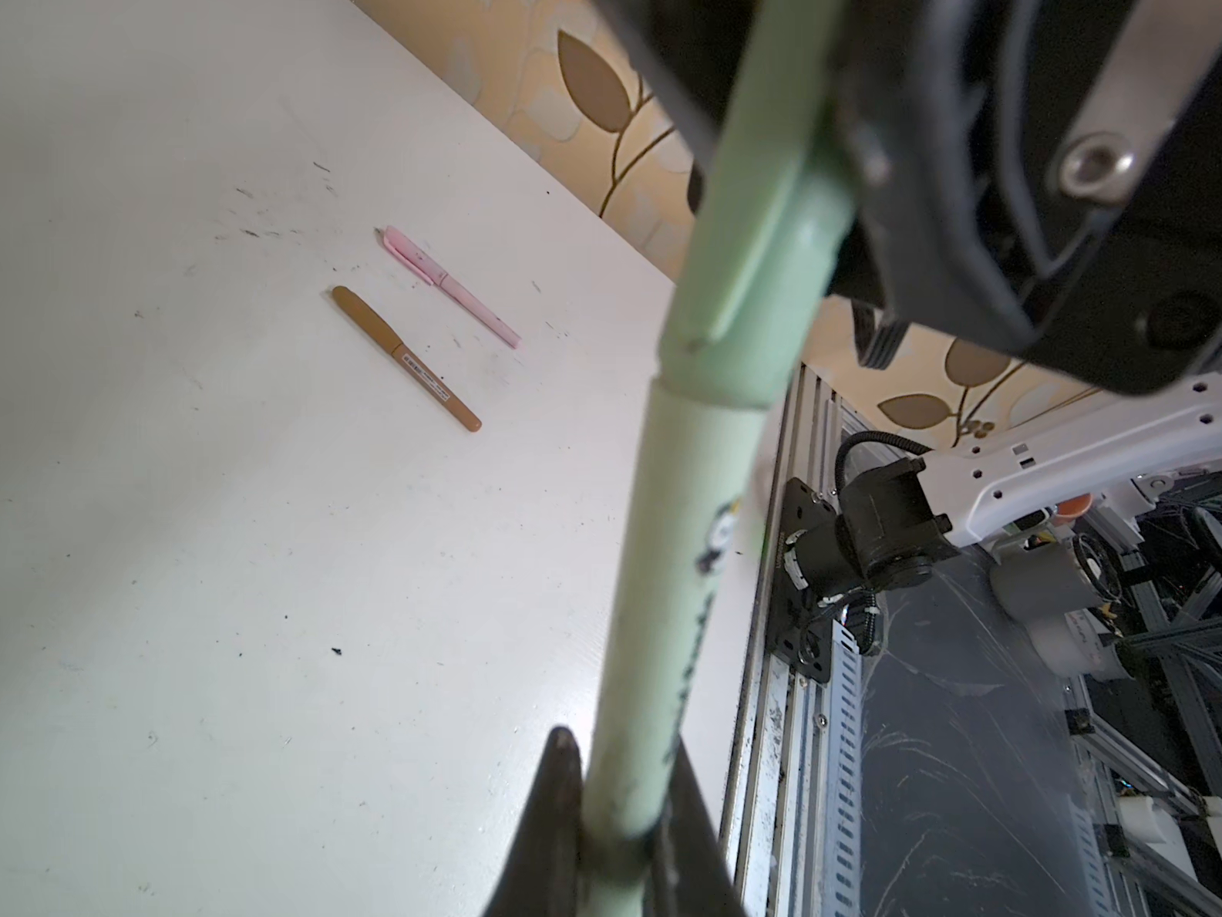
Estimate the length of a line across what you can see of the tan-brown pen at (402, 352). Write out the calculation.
Actual size ≈ 14.1 cm
Opposite edges: (334, 288), (480, 426)
Apparent size = √((480 − 334)² + (426 − 288)²) = 201 px
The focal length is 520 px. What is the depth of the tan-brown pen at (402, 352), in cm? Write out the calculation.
Distance from the camera = focal length × actual size ÷ apparent size = 520 × 14.1 ÷ 201 = 36.5 cm
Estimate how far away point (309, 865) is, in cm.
24.2
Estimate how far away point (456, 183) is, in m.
0.508
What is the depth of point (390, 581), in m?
0.316
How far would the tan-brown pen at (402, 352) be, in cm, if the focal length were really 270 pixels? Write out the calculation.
Distance from the camera = focal length × actual size ÷ apparent size = 270 × 14.1 ÷ 201 = 18.9 cm
